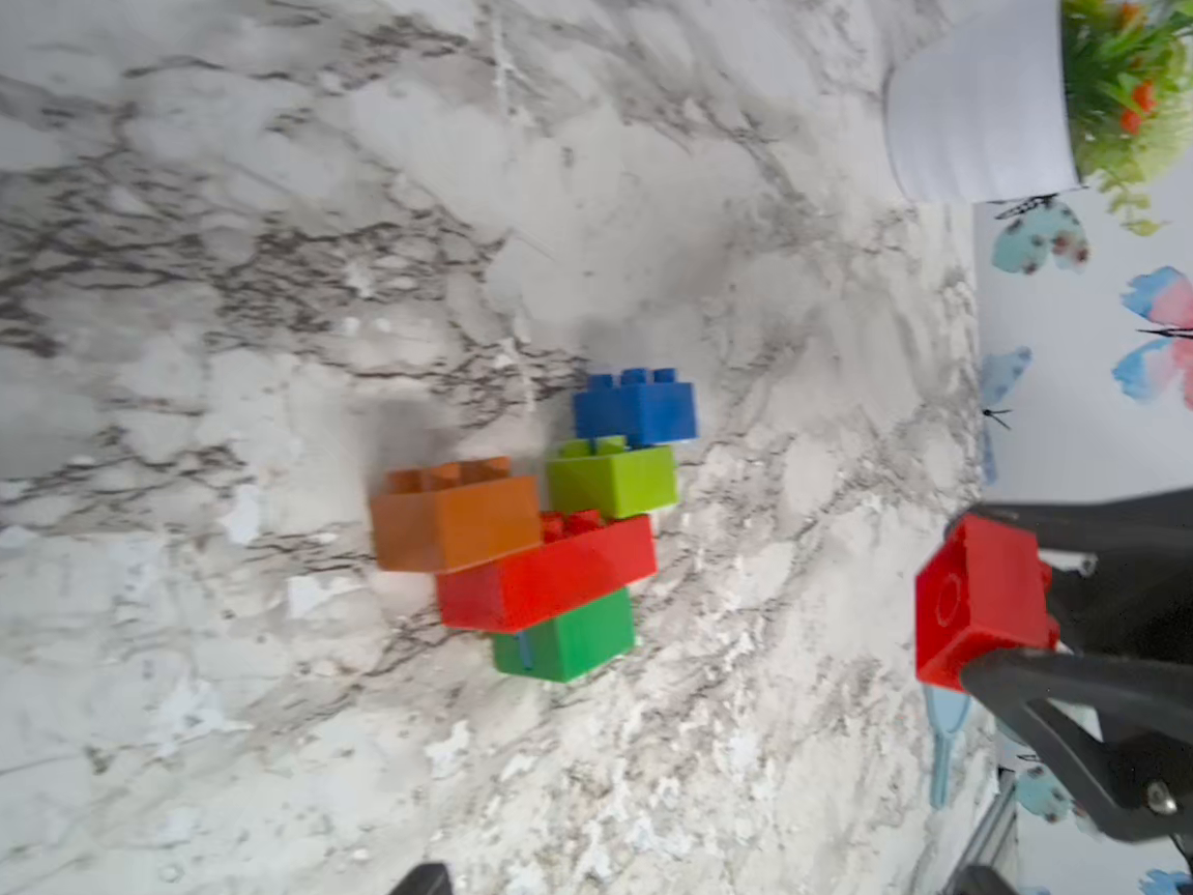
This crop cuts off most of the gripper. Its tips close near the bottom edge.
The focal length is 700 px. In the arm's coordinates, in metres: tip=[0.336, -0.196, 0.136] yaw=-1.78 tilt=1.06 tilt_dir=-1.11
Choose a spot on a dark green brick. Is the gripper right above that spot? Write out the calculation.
Dark green brick: at (571, 632)
Going straight down, the gripper lands at: (269, 755)
Offset right in the image: about 0.067 m
Offset up in the image: about 0.026 m
Image right, in the arm's axes = (cos(yaw), sin(yaw)) = (cos(-1.78), sin(-1.78)) = (-0.208, -0.978)
Image up, in the arm's axes = (-sin(yaw), cos(yaw)) = (0.978, -0.208)
Move = offset right * image right + offset up * image up = 0.067 * (-0.208, -0.978) + 0.026 * (0.978, -0.208) = (0.011, -0.071) m
Goal = tip + move = (0.336, -0.196) + (0.011, -0.071) = (0.347, -0.267) m
Length of the move = sqrt(0.011^2 + (-0.071)^2) = 0.072 m
Lined up (within 0.02 m)? 0.072 >= 0.02, so no
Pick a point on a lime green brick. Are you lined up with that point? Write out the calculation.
Lime green brick: at (612, 477)
Going straight down, the gripper lands at: (269, 755)
Offset right in the image: about 0.082 m
Offset up in the image: about 0.070 m
Image right, in the arm's axes = (cos(yaw), sin(yaw)) = (cos(-1.78), sin(-1.78)) = (-0.208, -0.978)
Image up, in the arm's axes = (-sin(yaw), cos(yaw)) = (0.978, -0.208)
Move = offset right * image right + offset up * image up = 0.082 * (-0.208, -0.978) + 0.070 * (0.978, -0.208) = (0.051, -0.095) m
Goal = tip + move = (0.336, -0.196) + (0.051, -0.095) = (0.387, -0.291) m
Length of the move = sqrt(0.051^2 + (-0.095)^2) = 0.108 m
Lined up (within 0.02 m)? 0.108 >= 0.02, so no
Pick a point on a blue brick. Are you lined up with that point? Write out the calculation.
Blue brick: at (633, 409)
Going straight down, the gripper lands at: (269, 755)
Offset right in the image: about 0.094 m
Offset up in the image: about 0.093 m
Image right, in the arm's axes = (cos(yaw), sin(yaw)) = (cos(-1.78), sin(-1.78)) = (-0.208, -0.978)
Image up, in the arm's axes = (-sin(yaw), cos(yaw)) = (0.978, -0.208)
Move = offset right * image right + offset up * image up = 0.094 * (-0.208, -0.978) + 0.093 * (0.978, -0.208) = (0.071, -0.111) m
Goal = tip + move = (0.336, -0.196) + (0.071, -0.111) = (0.407, -0.307) m
Length of the move = sqrt(0.071^2 + (-0.111)^2) = 0.132 m
Lined up (within 0.02 m)? 0.132 >= 0.02, so no
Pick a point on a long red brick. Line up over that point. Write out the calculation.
Long red brick: at (550, 575)
Going straight down, the gripper lands at: (269, 755)
Offset right in the image: about 0.058 m
Offset up in the image: about 0.041 m
Image right, in the arm's axes = (cos(yaw), sin(yaw)) = (cos(-1.78), sin(-1.78)) = (-0.208, -0.978)
Image up, in the arm's axes = (-sin(yaw), cos(yaw)) = (0.978, -0.208)
Move = offset right * image right + offset up * image up = 0.058 * (-0.208, -0.978) + 0.041 * (0.978, -0.208) = (0.028, -0.065) m
Goal = tip + move = (0.336, -0.196) + (0.028, -0.065) = (0.364, -0.261) m
Length of the move = sqrt(0.028^2 + (-0.065)^2) = 0.071 m
Lined up before moving (within 0.02 m)? 0.071 >= 0.02, so no
